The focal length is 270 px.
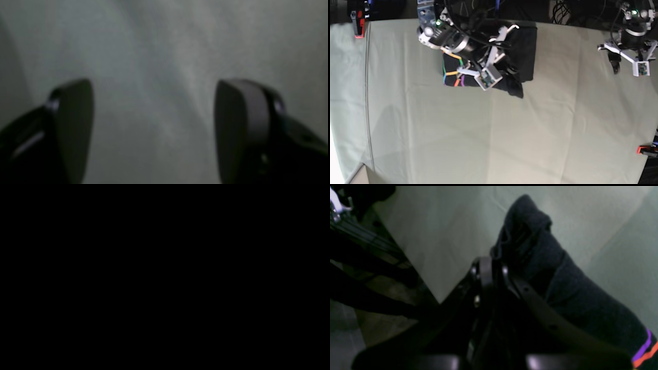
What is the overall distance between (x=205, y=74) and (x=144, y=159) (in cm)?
8.3

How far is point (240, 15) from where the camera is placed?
0.733ft

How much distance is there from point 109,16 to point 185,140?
5.34 inches

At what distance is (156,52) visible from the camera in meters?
0.230

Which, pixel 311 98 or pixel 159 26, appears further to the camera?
pixel 159 26

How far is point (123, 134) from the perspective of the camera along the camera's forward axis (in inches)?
8.45

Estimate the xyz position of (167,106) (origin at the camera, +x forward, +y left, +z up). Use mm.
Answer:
(214, -2, -12)

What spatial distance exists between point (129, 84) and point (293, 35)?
13.3cm

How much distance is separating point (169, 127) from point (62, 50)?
5.06 inches

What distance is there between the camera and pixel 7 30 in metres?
0.274

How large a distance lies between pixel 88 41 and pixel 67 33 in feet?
0.083

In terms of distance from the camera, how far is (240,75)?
0.684ft

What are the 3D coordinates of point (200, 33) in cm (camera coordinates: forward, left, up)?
(22.6, -3.0, 4.8)

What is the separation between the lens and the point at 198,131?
203 mm

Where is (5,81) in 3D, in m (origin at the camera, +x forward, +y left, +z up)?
(0.256, 0.155, 0.010)

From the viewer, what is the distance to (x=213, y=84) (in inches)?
8.31

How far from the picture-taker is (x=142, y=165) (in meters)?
0.204

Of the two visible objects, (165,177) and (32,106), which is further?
(32,106)

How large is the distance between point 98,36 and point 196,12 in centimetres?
9.1

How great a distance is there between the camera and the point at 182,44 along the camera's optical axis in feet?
0.744
